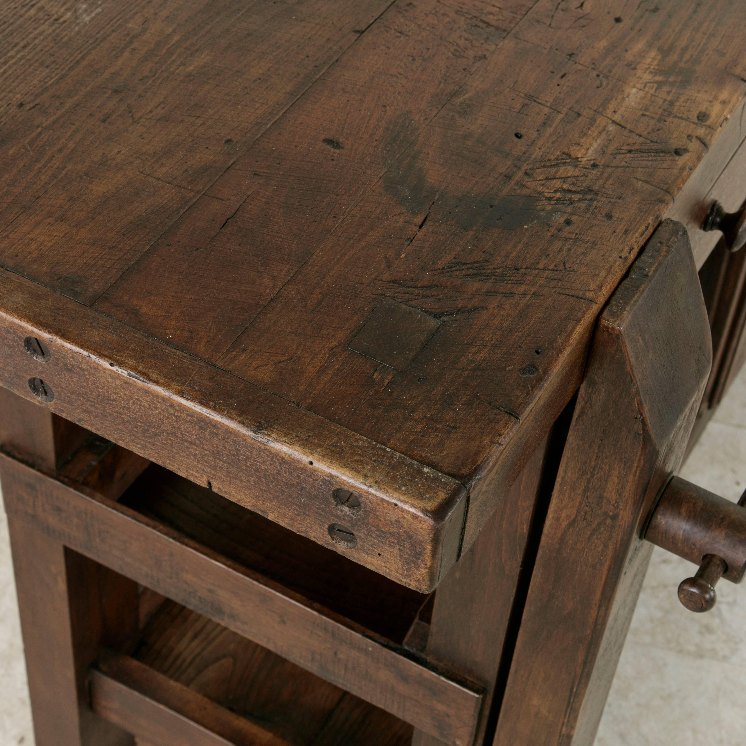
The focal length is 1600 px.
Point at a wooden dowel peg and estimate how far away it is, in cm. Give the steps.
Position in the image: (703, 585)
Opposite edges: (688, 609), (718, 557)
Size in pixels = √((718 - 688)² + (609 - 557)²) = 60 px
Physical size ≈ 5.0 cm
Distance = focal length × physical size / size in pixels = 1600 × 5.0 / 60 = 133.3 cm
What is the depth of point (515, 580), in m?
1.431
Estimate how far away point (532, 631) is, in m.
1.457
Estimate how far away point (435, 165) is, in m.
1.335
